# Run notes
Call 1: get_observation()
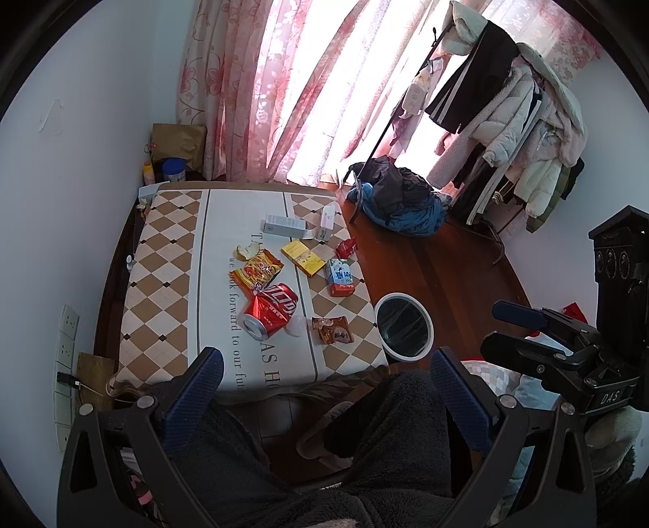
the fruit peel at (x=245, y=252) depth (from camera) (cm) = 56.1
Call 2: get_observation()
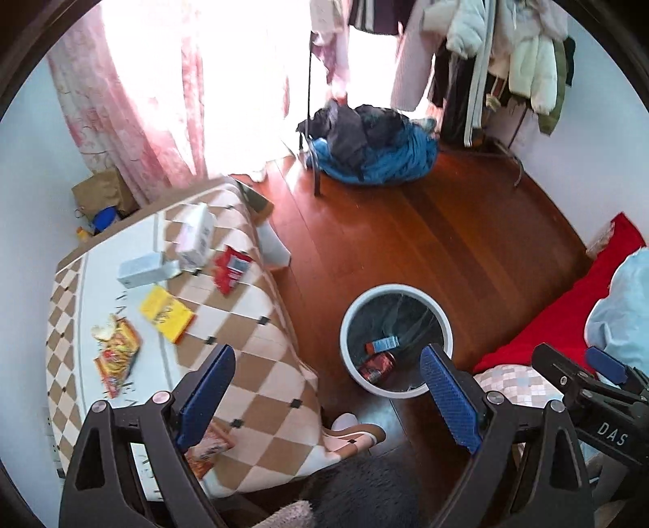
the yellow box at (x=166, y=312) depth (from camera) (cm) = 31.8
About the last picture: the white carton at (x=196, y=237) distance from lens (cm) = 34.7
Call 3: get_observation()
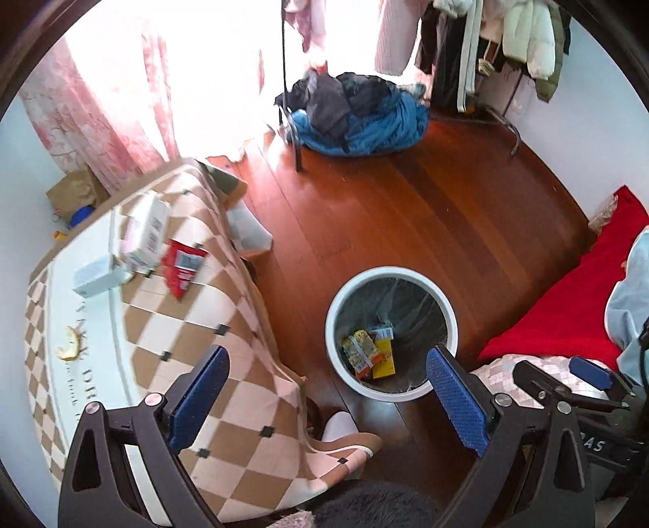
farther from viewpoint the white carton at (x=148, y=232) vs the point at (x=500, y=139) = point at (x=500, y=139)
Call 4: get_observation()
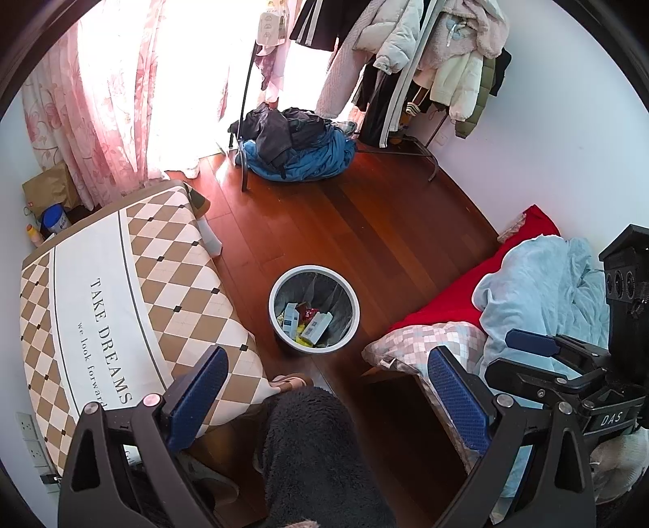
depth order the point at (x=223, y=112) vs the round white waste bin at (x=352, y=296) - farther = point at (x=223, y=112)
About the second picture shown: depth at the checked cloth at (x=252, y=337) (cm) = 32.1
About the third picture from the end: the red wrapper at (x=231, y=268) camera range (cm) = 33.7
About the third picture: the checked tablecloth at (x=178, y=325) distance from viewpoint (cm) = 25.5
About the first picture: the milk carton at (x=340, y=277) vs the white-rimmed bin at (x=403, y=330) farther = white-rimmed bin
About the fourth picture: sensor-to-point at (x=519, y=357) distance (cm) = 34.1
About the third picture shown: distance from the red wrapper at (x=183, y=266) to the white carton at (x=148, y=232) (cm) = 8.9
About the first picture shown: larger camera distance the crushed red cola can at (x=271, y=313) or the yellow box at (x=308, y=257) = yellow box
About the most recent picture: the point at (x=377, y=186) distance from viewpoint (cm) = 144.8
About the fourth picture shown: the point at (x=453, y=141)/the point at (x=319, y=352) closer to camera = point at (x=319, y=352)
